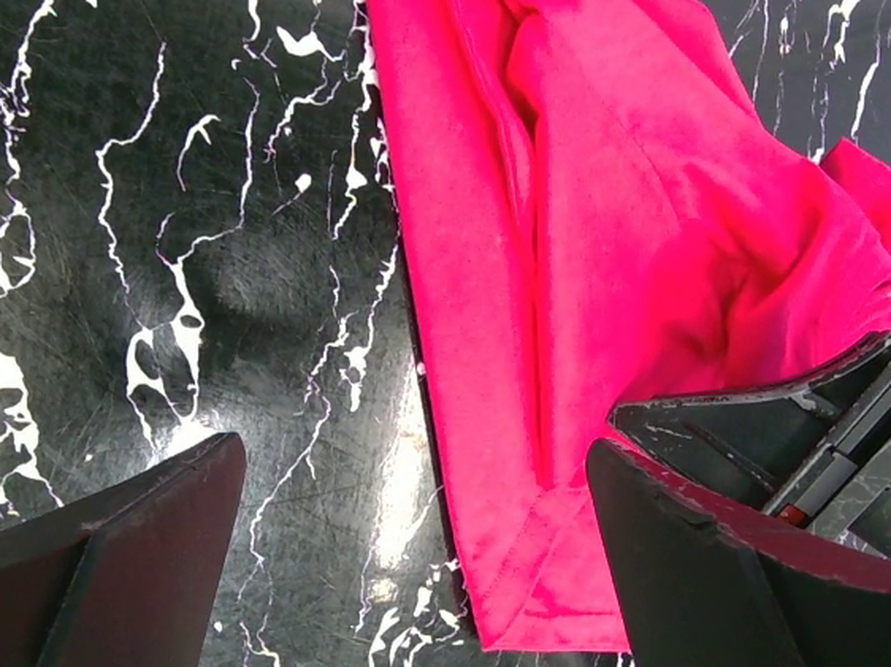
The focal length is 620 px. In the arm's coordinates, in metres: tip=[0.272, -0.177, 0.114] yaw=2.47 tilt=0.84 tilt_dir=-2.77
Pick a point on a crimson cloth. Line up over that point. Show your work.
Crimson cloth: at (617, 243)
Where the gripper would land: (284, 385)
Error right in the image ≈ 0.150 m
Error up in the image ≈ 0.059 m
Image right, in the arm's axes = (cos(yaw), sin(yaw)) = (cos(2.47), sin(2.47)) = (-0.783, 0.622)
Image up, in the arm's axes = (-sin(yaw), cos(yaw)) = (-0.622, -0.783)
Move = error right × image right + error up × image up = 0.150 × (-0.783, 0.622) + 0.059 × (-0.622, -0.783) = (-0.154, 0.047) m
Target = tip + move = (0.272, -0.177) + (-0.154, 0.047) = (0.118, -0.130) m
Length of the move = √((-0.154)² + 0.047²) = 0.161 m
Lined up already (within 0.02 m)? 0.161 ≥ 0.02, so no
